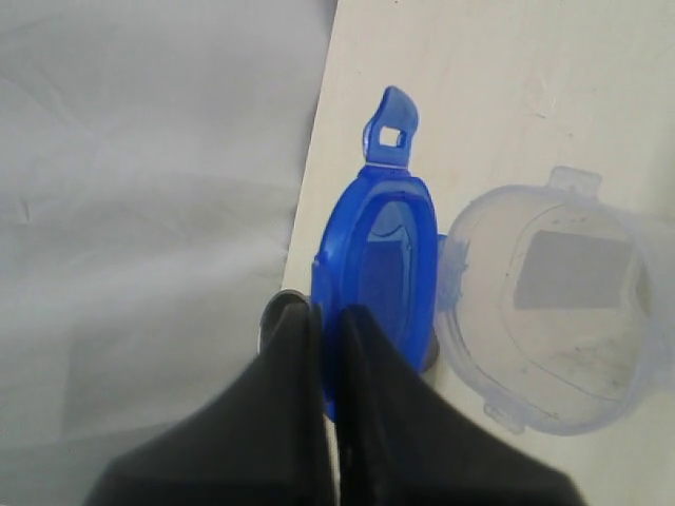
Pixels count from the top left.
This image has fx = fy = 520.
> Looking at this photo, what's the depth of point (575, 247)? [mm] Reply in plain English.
The distance between the camera and point (575, 247) comes out to 328 mm.
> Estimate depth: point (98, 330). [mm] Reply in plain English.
In camera coordinates, point (98, 330) has a depth of 501 mm.
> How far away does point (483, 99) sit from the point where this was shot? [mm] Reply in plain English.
From the lens, point (483, 99) is about 386 mm away.
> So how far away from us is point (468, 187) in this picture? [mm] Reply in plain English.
As far as I can tell, point (468, 187) is 394 mm from the camera.
